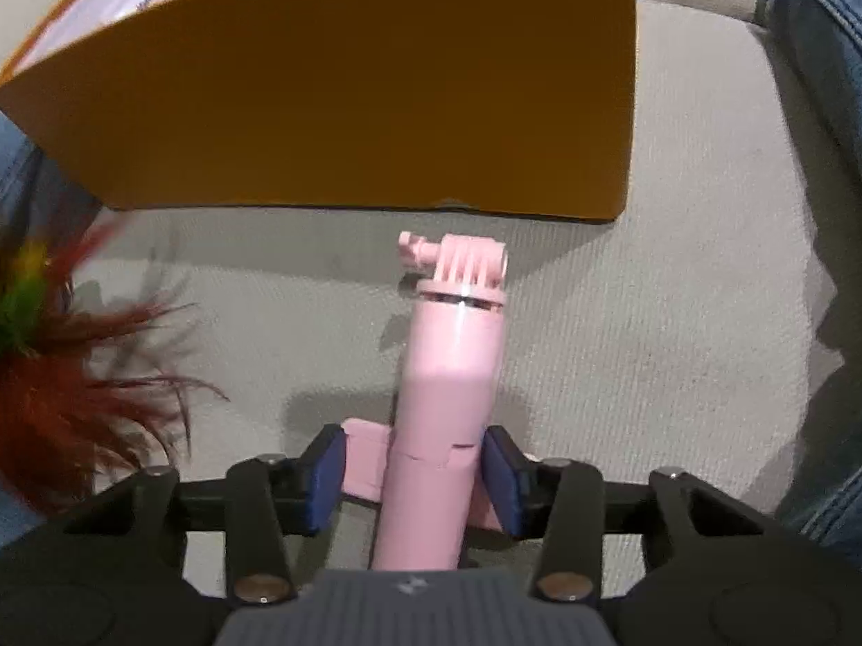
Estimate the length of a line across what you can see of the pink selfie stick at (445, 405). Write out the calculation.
True size ~ 2.6 cm
Edge pixels: (397, 400), (492, 410)
Size in the image = sqrt((492 - 397)**2 + (410 - 400)**2) = 96 px
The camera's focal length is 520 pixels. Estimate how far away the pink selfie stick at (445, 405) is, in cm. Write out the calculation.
Depth = focal length * true size / size in the image = 520 * 2.6 / 96 = 14.1 cm
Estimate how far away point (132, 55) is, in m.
0.152
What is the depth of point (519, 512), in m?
0.094
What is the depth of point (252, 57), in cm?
14.7
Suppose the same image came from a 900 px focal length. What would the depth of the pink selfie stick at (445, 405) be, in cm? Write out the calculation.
Depth = focal length * true size / size in the image = 900 * 2.6 / 96 = 24.4 cm
